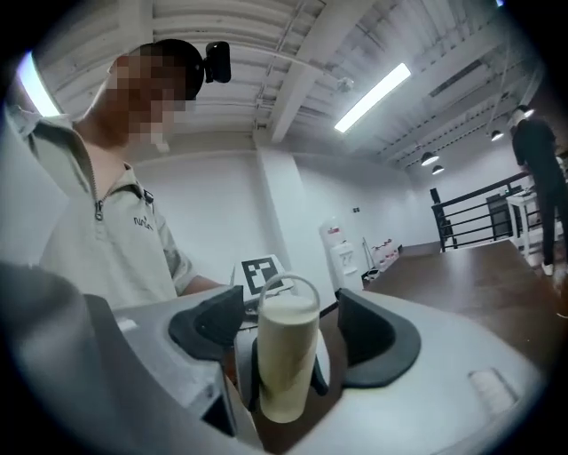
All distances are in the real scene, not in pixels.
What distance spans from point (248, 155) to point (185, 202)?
3.547 feet

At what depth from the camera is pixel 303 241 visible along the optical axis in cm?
160.5

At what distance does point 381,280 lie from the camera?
64.6 centimetres

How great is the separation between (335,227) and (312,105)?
71.59 inches

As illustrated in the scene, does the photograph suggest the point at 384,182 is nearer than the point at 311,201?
No

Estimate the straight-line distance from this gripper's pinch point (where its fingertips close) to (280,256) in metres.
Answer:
1.65

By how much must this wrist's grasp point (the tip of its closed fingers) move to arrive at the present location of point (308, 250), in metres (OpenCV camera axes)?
(0.245, 0.287, 1.493)

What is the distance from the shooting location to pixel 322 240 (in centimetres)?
199.7

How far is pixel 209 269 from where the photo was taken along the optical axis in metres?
1.34

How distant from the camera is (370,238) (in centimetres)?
240.5

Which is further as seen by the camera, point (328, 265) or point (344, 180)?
point (344, 180)

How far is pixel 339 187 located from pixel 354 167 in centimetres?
82.4

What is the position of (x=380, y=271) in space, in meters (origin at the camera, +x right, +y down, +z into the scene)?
(1.698, 0.917, 2.125)

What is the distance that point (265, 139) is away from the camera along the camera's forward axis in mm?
1737

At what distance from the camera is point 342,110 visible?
170.0cm

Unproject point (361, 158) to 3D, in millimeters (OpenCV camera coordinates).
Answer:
(1798, -1573, 2894)

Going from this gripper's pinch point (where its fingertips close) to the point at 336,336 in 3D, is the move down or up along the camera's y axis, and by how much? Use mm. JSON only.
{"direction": "down", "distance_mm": 342}

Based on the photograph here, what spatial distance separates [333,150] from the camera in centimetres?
247.9

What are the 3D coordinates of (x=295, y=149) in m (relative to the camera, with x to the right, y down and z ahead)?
(0.119, -1.224, 2.098)

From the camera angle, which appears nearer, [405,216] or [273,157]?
[273,157]

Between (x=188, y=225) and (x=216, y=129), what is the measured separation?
1.38 m

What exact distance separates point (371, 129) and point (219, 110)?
8.147 feet

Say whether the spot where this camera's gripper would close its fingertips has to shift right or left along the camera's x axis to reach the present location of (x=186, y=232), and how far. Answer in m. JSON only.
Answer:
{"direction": "left", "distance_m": 1.162}

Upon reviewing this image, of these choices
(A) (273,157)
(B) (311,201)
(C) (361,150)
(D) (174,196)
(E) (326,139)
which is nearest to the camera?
(D) (174,196)

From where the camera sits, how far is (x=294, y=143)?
6.937 ft

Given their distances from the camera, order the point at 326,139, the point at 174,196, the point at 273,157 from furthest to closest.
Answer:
the point at 326,139 > the point at 273,157 > the point at 174,196

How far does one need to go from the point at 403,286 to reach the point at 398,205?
3.68 metres
